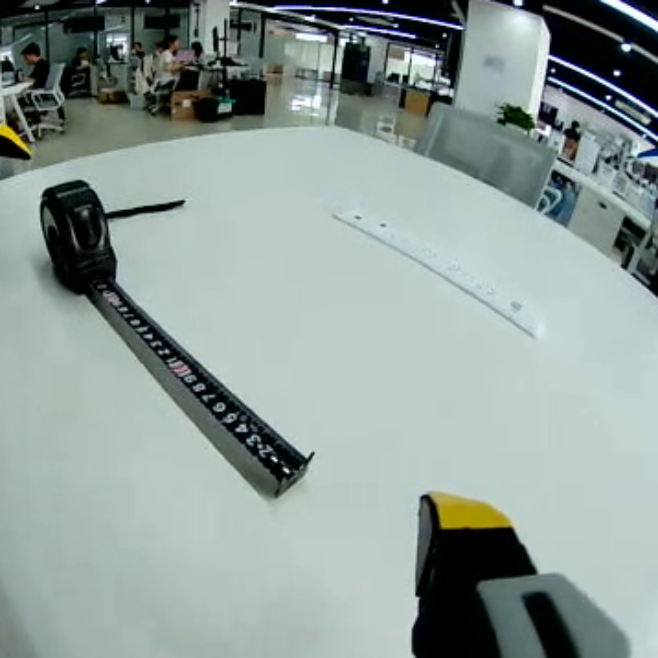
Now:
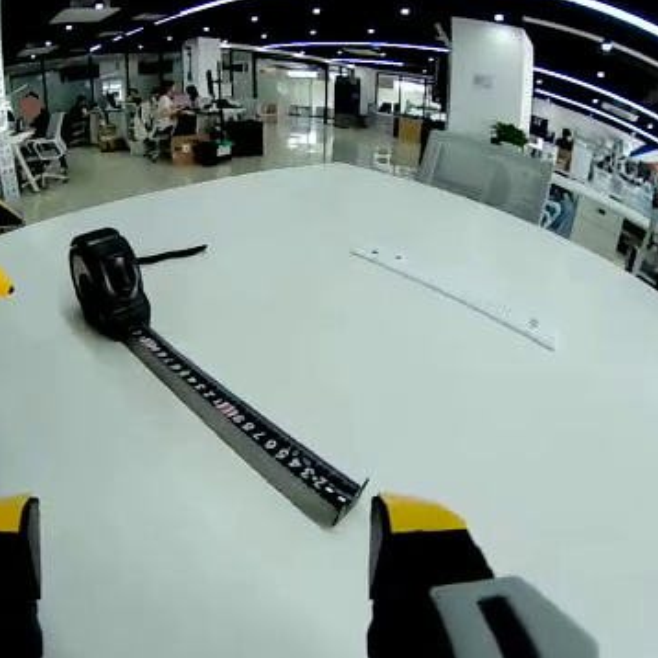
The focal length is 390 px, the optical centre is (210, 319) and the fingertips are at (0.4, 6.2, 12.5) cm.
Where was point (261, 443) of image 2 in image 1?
[210, 406]
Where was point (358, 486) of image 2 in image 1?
[303, 458]
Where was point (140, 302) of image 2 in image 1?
[106, 256]
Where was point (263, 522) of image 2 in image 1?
[205, 488]
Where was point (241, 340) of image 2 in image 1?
[206, 299]
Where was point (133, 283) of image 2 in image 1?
[99, 237]
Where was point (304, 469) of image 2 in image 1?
[250, 436]
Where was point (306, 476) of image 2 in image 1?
[251, 444]
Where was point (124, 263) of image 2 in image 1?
[90, 217]
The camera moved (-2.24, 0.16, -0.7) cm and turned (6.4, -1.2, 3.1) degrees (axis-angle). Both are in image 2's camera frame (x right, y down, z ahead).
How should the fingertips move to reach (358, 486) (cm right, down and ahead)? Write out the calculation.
Match in image 1: (303, 458)
Lens distortion: too large to triangulate
Depth: about 18.8 cm
Right of the camera: about 8.1 cm
Down from the camera: about 9.1 cm
Offset = (right, down, depth) - fingertips = (8.1, 9.1, 18.8) - (0.4, 6.2, 12.5) = (7.7, 2.9, 6.3) cm
Between the fingers? no
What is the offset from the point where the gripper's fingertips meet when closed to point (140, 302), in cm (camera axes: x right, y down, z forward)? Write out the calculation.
Match in image 1: (106, 256)
Lens distortion: too large to triangulate
Depth: about 33.0 cm
Right of the camera = (x - centre x) * depth / focal length = (140 - 210) * 33.0 / 390 = -5.9 cm
Down from the camera = (y - centre y) * depth / focal length = (302 - 319) * 33.0 / 390 = -1.4 cm
Offset = (right, down, depth) - fingertips = (-5.9, -1.4, 33.0) - (0.4, 6.2, 12.5) = (-6.3, -7.6, 20.5) cm
Between the fingers? no
